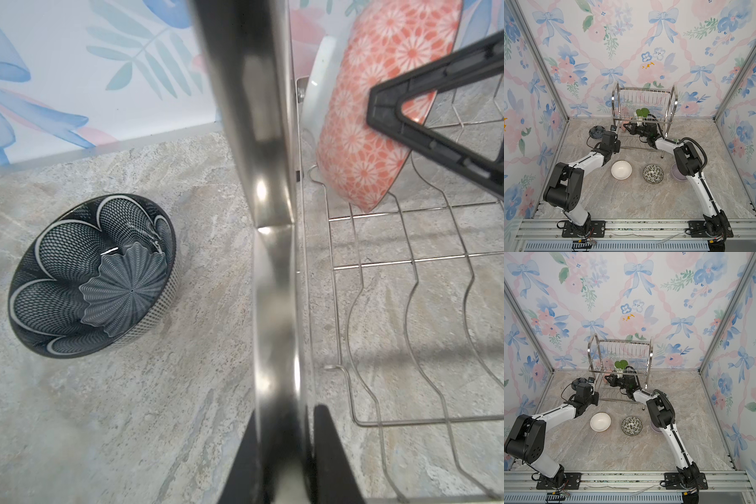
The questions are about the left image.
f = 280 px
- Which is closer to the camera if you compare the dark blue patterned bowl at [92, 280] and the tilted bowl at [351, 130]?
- the tilted bowl
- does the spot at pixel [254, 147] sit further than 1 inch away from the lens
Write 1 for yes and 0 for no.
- 1
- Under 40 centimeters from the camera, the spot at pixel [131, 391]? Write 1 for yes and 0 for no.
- 1
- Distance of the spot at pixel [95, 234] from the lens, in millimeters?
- 254 millimeters
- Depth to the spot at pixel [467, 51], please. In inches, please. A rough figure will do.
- 4 inches
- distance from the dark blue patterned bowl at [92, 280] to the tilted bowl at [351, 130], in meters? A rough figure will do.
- 0.23 meters
